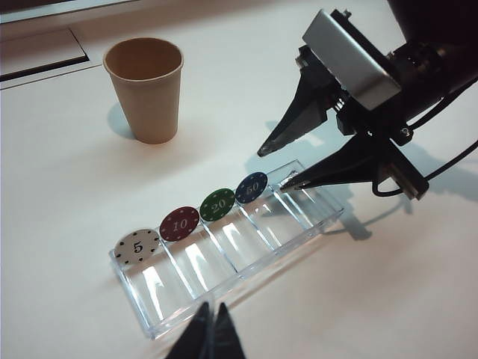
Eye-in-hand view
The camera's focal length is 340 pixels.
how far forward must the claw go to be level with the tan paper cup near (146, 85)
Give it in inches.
10

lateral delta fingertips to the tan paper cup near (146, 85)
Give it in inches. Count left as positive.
+3

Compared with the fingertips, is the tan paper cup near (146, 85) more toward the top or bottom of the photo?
top

